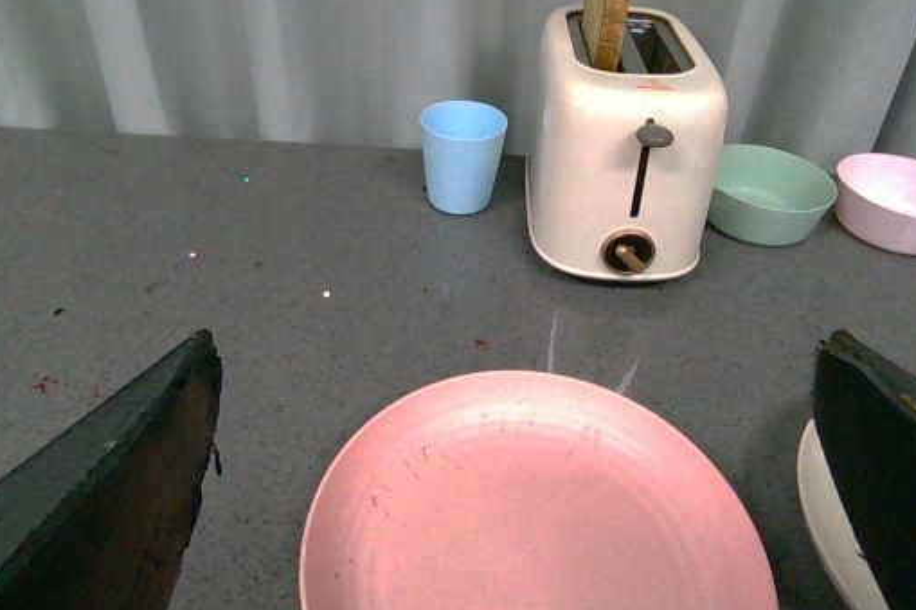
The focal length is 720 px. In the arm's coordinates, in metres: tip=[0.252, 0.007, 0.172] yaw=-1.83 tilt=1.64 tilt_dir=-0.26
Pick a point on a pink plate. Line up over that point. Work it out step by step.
Pink plate: pixel (538, 510)
Where the gripper would land: below the image
Error right in the image ≈ 0.049 m
Error up in the image ≈ 0.203 m
Image right, in the arm's axes = (cos(yaw), sin(yaw)) = (cos(-1.83), sin(-1.83)) = (-0.256, -0.967)
Image up, in the arm's axes = (-sin(yaw), cos(yaw)) = (0.967, -0.256)
Move = error right × image right + error up × image up = 0.049 × (-0.256, -0.967) + 0.203 × (0.967, -0.256) = (0.184, -0.099) m
New position = tip + move = (0.252, 0.007) + (0.184, -0.099) = (0.436, -0.092) m
Length of the move = √(0.184² + (-0.099)²) = 0.209 m
Already lined up (within 0.02 m)? 0.209 ≥ 0.02, so no
